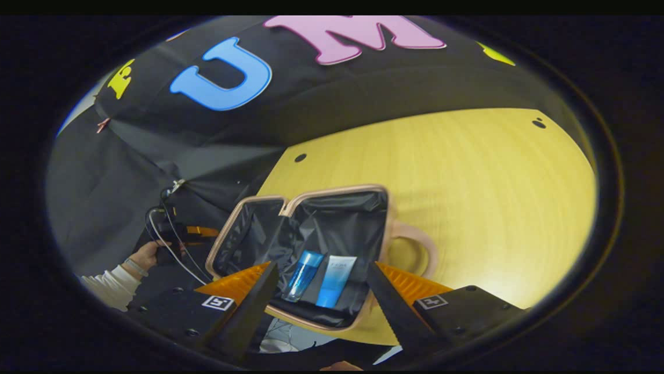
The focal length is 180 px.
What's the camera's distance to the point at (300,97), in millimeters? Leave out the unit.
486

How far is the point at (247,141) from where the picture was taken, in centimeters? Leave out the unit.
58.9

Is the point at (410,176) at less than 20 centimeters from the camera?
No.

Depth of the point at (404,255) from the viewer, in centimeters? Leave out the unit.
25.3

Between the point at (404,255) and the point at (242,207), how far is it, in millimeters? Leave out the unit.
455

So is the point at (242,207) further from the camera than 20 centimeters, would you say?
Yes.

